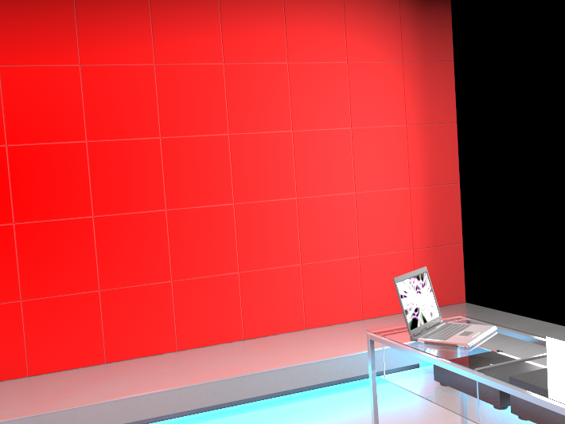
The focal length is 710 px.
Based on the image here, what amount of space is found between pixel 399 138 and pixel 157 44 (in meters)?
2.04

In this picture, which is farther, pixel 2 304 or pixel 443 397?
pixel 2 304

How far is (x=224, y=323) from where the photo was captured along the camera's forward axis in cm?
509

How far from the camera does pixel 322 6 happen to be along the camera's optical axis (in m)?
5.31

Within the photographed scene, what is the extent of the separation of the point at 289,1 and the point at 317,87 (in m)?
0.66

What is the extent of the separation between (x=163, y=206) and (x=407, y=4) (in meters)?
2.53

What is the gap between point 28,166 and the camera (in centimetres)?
451

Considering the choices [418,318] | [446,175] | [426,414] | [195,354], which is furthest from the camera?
[446,175]

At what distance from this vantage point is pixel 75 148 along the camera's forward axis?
462 centimetres

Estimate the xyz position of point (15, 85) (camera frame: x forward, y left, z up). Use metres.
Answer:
(4.46, 1.70, 0.80)

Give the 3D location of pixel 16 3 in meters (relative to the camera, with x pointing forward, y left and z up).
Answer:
(4.45, 1.69, 1.32)

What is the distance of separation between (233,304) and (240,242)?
1.47ft

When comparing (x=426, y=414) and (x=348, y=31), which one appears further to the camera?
(x=348, y=31)

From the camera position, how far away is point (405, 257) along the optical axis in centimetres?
569

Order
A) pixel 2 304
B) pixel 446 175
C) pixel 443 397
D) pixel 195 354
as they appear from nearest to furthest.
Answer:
pixel 443 397, pixel 2 304, pixel 195 354, pixel 446 175

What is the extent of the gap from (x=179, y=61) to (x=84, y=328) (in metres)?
1.93

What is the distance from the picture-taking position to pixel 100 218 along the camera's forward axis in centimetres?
470

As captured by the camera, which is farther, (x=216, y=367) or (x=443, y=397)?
(x=216, y=367)

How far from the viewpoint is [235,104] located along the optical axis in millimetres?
5060

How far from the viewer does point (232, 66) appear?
5.04 meters

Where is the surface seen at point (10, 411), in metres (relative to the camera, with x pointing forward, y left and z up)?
(3.89, 1.51, -1.11)

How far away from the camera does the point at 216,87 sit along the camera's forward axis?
4999 millimetres

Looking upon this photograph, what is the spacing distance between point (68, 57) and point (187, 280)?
1.70m
